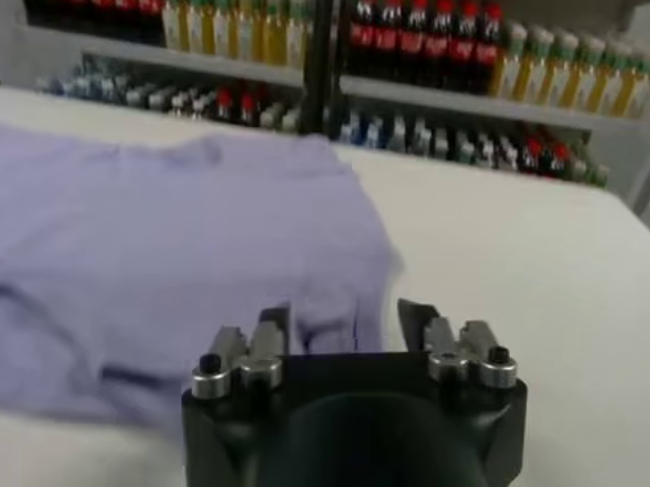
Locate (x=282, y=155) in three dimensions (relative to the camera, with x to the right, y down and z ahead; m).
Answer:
(-0.047, -0.100, 0.500)

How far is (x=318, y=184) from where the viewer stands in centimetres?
44.5

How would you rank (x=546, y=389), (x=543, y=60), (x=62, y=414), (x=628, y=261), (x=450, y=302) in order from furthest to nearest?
(x=543, y=60) → (x=628, y=261) → (x=450, y=302) → (x=546, y=389) → (x=62, y=414)

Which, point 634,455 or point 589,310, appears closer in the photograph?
point 634,455

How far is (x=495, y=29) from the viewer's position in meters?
1.174

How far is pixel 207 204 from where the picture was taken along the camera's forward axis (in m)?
0.389

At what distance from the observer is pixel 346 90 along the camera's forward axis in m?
1.275

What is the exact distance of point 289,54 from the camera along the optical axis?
127.9cm

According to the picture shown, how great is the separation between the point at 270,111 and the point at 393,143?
1.349ft

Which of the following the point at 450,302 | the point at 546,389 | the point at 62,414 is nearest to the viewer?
the point at 62,414

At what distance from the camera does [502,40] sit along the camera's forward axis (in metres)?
1.199

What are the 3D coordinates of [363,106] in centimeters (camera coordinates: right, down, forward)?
(13.4, -47.1, 148.6)

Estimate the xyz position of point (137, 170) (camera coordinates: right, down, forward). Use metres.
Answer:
(-0.181, -0.071, 0.431)

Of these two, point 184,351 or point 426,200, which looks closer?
point 184,351

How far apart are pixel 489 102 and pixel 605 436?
45.90 inches

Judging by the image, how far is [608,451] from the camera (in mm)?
211

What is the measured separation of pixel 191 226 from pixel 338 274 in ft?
0.413

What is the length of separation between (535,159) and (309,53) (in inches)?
29.26

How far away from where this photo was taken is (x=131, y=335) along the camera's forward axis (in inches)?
9.86

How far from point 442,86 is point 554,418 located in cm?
119.3

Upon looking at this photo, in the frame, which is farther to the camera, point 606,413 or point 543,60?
point 543,60

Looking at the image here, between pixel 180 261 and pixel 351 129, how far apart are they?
1143 millimetres

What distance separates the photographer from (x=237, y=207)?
0.390 meters
